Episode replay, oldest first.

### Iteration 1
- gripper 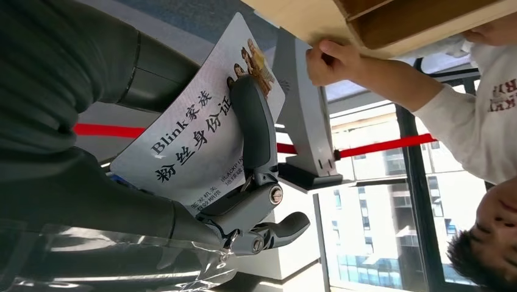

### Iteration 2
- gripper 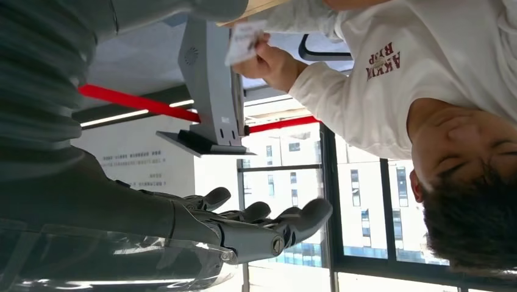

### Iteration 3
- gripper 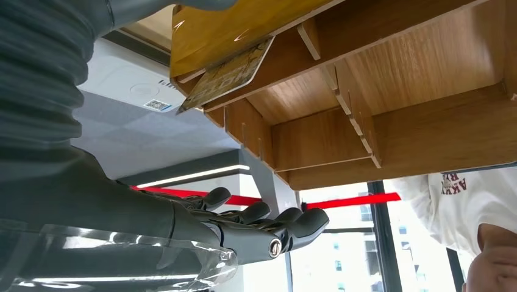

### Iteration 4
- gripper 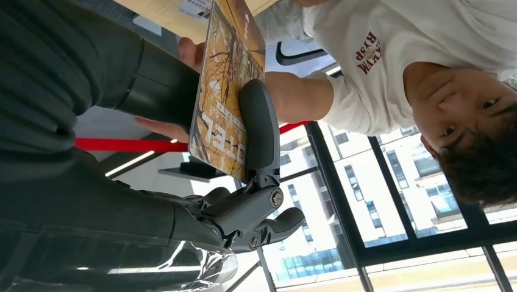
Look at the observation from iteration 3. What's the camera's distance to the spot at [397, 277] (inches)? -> Approximately 114 in.
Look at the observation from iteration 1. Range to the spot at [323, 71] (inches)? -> Approximately 18 in.
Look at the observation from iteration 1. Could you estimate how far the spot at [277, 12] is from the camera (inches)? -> Roughly 14 in.
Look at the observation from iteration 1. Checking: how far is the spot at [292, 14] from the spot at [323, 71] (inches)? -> Estimated: 5 in.
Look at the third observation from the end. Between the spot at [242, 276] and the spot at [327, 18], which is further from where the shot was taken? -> The spot at [242, 276], by depth.
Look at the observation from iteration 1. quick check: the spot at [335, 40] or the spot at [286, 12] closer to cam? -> The closer one is the spot at [286, 12].
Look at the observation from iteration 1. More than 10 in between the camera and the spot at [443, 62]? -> Yes.
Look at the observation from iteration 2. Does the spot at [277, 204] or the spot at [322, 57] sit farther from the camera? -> The spot at [277, 204], it's more distant.
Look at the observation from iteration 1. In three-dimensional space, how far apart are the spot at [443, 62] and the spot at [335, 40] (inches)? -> 28 in
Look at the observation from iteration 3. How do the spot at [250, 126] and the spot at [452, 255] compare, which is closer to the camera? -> The spot at [250, 126], it seems.
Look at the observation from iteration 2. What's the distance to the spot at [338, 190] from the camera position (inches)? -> The depth is 127 in.
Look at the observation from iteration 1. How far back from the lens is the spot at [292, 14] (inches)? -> Somewhere near 15 in.
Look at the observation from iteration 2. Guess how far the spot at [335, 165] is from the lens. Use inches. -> 128 in from the camera.
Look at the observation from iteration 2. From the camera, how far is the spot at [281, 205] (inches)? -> Maybe 142 in.
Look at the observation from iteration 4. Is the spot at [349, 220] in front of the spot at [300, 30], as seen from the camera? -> No.
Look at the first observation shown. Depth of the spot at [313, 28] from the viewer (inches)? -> 16 in, roughly.
